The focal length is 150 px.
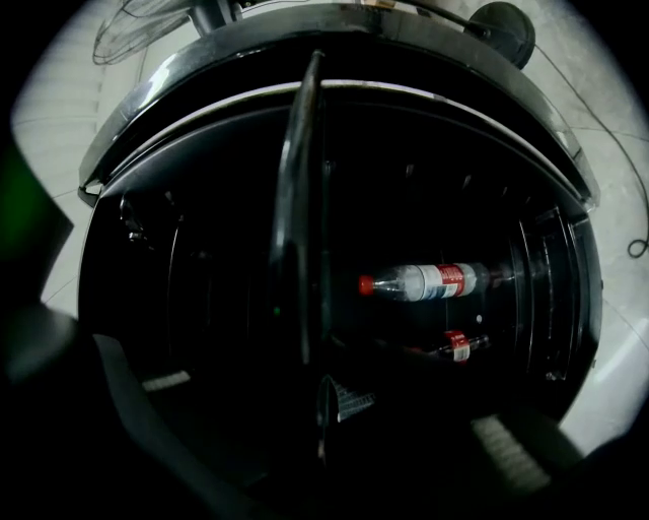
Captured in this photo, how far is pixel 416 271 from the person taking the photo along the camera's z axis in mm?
241

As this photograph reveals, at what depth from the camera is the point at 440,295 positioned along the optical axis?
0.229 metres

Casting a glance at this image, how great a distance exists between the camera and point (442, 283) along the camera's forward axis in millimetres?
224

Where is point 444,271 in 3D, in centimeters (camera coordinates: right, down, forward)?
(21.0, 2.8, 23.2)

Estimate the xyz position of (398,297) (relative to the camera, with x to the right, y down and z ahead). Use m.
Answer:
(0.125, 0.072, 0.250)

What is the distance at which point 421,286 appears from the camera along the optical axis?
0.230 metres

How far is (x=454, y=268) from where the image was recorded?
235mm

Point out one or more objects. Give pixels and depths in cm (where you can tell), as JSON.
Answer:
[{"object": "dark bottle", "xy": [451, 347], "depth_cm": 17.0}, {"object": "shelf", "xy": [300, 202]}, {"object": "clear bottle", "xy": [426, 280]}]

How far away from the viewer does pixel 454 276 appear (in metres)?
0.225

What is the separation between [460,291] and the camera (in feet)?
0.746

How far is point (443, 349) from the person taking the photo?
0.177 meters
